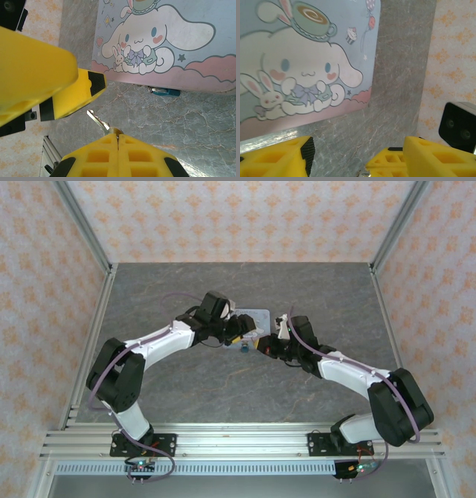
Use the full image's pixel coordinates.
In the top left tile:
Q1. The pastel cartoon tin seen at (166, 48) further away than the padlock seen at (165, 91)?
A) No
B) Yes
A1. A) No

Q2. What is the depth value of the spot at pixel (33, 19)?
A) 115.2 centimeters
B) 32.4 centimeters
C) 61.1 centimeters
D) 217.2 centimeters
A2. C) 61.1 centimeters

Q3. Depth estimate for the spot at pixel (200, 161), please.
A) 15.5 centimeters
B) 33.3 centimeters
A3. A) 15.5 centimeters

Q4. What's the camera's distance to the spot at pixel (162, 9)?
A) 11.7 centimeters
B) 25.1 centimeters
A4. A) 11.7 centimeters

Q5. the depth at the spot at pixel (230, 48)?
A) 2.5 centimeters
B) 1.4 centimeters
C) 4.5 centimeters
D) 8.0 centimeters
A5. D) 8.0 centimeters

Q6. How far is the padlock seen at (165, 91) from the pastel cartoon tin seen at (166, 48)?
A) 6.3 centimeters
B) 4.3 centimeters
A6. A) 6.3 centimeters

